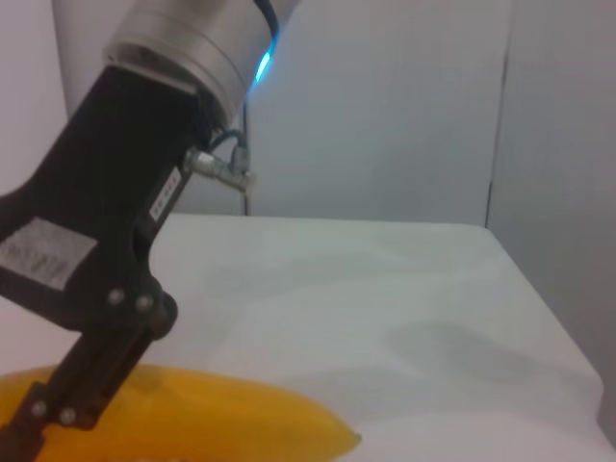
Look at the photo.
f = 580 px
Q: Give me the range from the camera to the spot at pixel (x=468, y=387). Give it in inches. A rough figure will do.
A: 17
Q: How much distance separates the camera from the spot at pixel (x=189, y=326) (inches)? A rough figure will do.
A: 20
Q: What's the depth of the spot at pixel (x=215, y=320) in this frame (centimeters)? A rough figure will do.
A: 52
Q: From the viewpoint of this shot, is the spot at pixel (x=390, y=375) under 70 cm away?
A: yes
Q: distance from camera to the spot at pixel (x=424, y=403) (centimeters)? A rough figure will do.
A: 41
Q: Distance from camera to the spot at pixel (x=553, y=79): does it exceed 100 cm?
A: no
